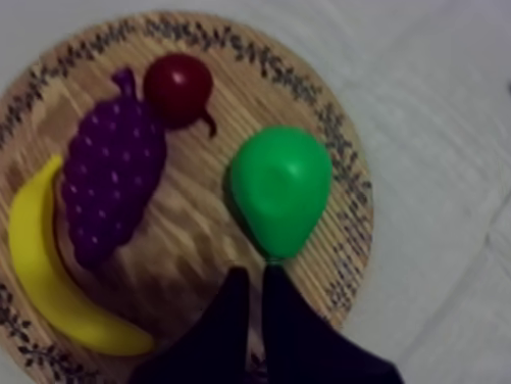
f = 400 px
Euclidean the round wooden board at pixel <156, 284>–the pear at pixel <280, 169>: 13 cm
the pear at pixel <280, 169> width across: 6 cm
farther one between the pear at pixel <280, 169> and the round wooden board at pixel <156, 284>: the round wooden board
